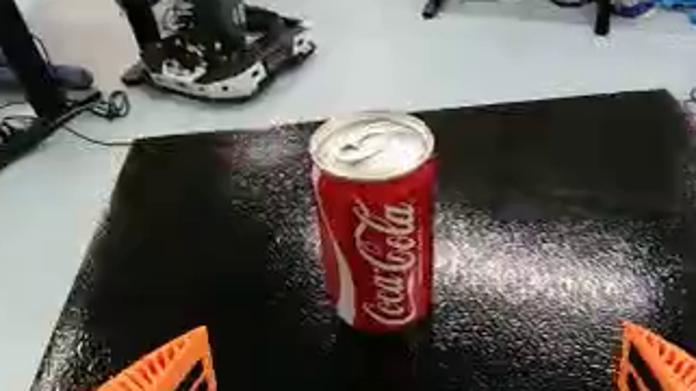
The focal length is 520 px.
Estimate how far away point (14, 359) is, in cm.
119.4
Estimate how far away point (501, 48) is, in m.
2.421
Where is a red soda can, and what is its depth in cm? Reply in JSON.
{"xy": [384, 253], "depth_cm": 23.7}
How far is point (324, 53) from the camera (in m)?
2.394
